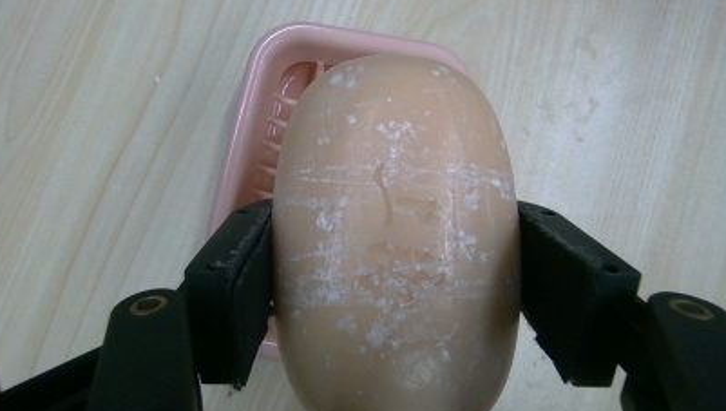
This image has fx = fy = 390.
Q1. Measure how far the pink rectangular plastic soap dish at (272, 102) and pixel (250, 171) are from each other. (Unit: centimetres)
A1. 2.8

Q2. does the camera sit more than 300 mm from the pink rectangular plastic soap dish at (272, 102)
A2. nope

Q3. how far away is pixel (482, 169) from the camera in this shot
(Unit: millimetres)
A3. 79

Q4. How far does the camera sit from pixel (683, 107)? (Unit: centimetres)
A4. 17.8

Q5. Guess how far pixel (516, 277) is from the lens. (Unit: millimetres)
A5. 84

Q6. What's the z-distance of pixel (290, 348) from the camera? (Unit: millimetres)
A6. 79

